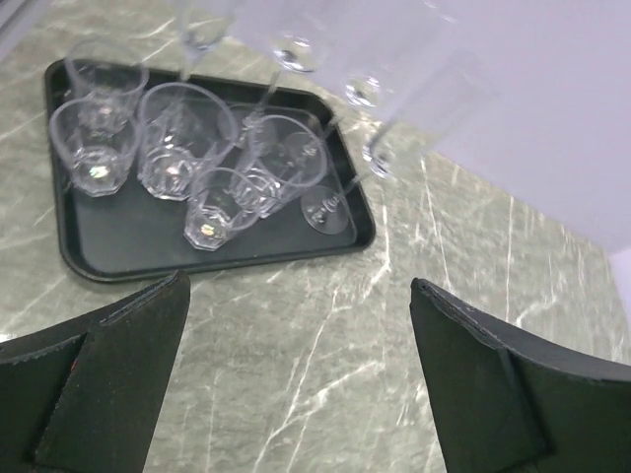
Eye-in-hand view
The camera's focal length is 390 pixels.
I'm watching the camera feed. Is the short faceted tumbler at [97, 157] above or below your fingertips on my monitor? above
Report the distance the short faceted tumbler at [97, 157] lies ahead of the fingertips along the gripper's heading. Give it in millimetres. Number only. 207
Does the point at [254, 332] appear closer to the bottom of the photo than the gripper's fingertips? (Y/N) Y
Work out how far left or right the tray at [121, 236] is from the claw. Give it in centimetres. 17.5 to the left
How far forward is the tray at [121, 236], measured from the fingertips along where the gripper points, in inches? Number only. 5.7
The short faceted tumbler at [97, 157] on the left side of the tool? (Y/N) Y
